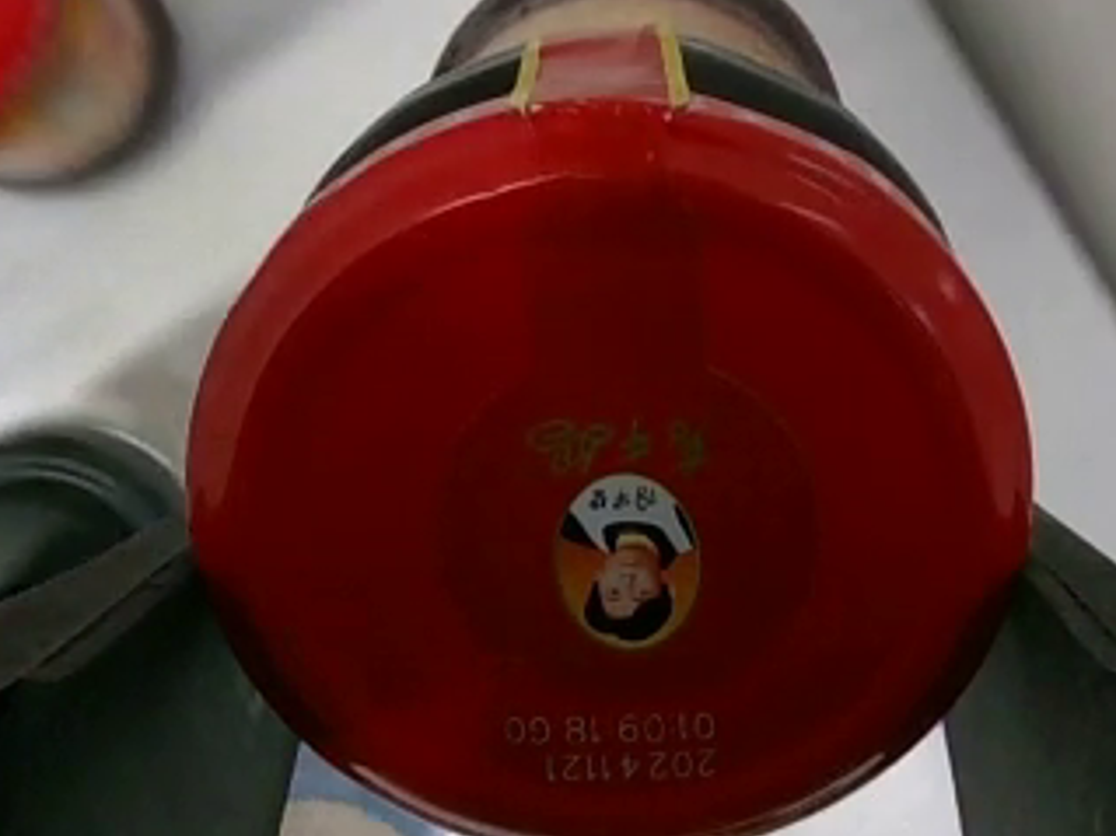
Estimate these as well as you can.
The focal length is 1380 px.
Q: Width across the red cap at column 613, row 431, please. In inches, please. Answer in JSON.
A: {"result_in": 2.5}
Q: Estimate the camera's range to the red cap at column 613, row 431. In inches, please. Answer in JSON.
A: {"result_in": 4.0}
